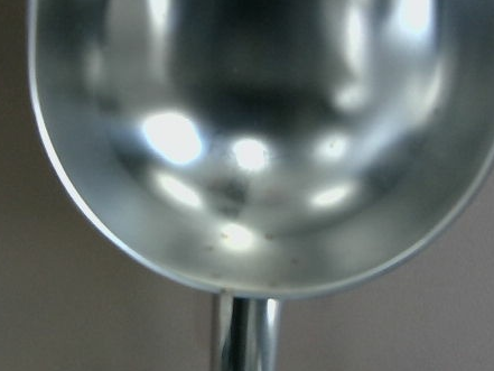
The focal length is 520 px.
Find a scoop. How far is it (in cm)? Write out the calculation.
Position in the image: (273, 72)
Opposite edges: (50, 159), (492, 159)
Size in pixels = 492 − 50 = 442 px
Actual size ≈ 10.8 cm
Distance = focal length × actual size ÷ size in pixels = 520 × 10.8 ÷ 442 = 12.7 cm
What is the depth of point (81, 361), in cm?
20.1
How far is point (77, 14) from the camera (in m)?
0.121
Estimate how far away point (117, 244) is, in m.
0.117
